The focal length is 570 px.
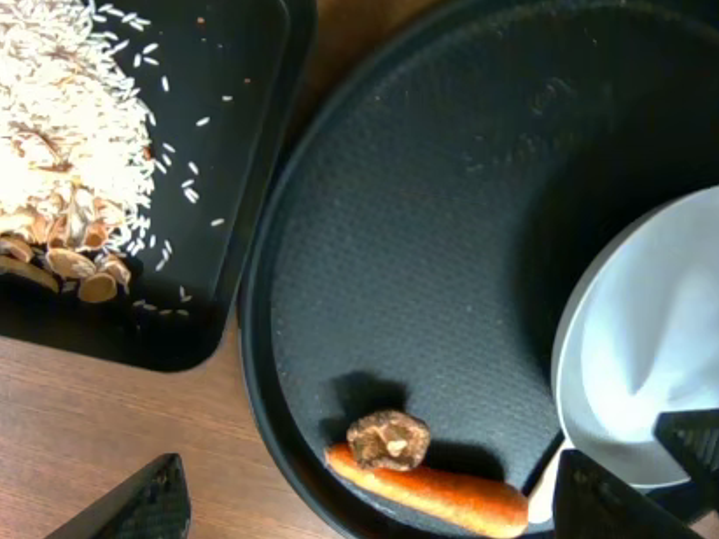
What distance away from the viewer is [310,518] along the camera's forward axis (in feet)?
1.15

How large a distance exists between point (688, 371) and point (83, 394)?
0.36 metres

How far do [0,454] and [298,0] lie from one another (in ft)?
0.93

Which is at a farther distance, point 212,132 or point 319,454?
point 319,454

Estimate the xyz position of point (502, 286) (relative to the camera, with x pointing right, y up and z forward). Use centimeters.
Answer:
(8.1, -0.9, 31.7)

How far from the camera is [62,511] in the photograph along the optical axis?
0.33 m

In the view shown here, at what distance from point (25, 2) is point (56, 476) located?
24.3cm

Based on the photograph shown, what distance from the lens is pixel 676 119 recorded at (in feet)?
0.98

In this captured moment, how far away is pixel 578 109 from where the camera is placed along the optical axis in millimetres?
291

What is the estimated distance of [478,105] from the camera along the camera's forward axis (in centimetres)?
28.4

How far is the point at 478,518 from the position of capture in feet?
1.09

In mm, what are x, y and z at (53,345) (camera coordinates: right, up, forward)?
(-137, -34, 257)

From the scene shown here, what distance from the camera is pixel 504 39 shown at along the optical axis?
276mm

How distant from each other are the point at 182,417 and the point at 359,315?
0.11 m

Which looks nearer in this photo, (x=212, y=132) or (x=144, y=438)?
(x=212, y=132)

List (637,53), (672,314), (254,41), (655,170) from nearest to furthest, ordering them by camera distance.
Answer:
(254,41)
(637,53)
(655,170)
(672,314)

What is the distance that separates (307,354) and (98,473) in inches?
5.42

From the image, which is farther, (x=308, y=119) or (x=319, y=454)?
(x=319, y=454)

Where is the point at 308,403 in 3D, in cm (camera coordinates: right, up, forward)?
(-2.9, -7.6, 32.3)

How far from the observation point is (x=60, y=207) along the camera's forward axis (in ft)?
0.89

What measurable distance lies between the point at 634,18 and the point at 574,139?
6.4 cm

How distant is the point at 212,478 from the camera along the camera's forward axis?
33.2 cm

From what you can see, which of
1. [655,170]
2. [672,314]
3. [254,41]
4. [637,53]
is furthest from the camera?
[672,314]
